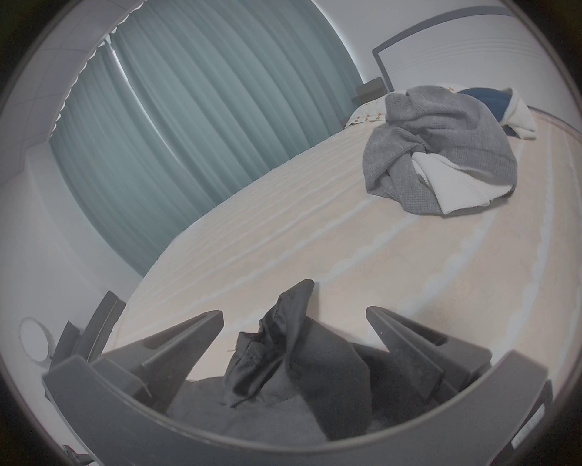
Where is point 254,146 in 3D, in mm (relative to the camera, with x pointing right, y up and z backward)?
(-292, 690, -1141)

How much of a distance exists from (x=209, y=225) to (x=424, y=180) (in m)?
0.754

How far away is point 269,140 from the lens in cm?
113.6

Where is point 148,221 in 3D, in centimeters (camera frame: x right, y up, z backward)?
(-148.8, 12.5, -129.1)

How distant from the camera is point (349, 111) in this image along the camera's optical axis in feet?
3.690

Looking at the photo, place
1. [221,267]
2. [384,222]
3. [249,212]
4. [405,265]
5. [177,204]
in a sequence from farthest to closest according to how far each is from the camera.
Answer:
[177,204] → [249,212] → [221,267] → [384,222] → [405,265]

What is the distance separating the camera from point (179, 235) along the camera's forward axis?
1.031 m

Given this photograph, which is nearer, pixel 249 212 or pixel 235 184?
pixel 249 212

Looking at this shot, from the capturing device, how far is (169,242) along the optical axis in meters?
1.452

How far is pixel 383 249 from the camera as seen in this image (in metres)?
0.152

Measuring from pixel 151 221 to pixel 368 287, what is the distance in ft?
6.316

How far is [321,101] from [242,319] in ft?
4.892

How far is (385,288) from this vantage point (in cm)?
12.1

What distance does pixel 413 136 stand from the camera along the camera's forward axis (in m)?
0.160

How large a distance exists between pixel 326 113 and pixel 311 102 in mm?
159

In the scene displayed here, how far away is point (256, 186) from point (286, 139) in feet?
2.116

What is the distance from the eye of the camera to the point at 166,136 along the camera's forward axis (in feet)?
3.136

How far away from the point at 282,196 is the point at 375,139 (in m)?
0.279

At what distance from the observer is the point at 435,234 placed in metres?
0.127

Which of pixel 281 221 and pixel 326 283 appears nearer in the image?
pixel 326 283

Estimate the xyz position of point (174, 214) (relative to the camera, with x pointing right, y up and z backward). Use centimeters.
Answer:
(-114.0, 17.9, -131.3)

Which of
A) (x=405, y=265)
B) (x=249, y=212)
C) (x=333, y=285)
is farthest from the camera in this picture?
(x=249, y=212)

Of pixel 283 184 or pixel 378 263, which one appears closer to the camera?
pixel 378 263
